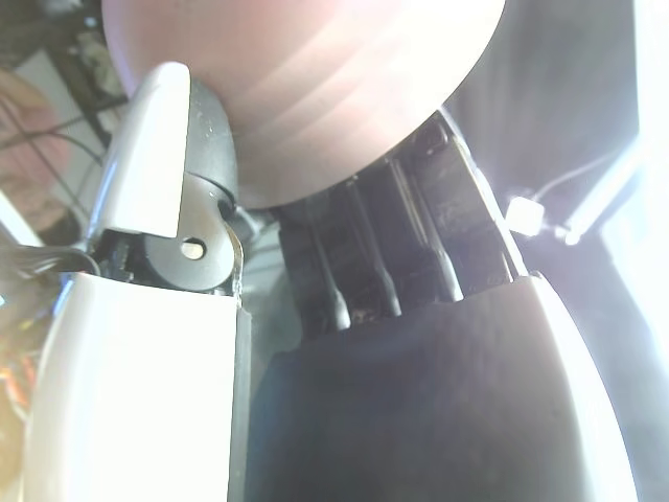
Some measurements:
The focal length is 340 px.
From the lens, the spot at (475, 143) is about 0.854 meters away.
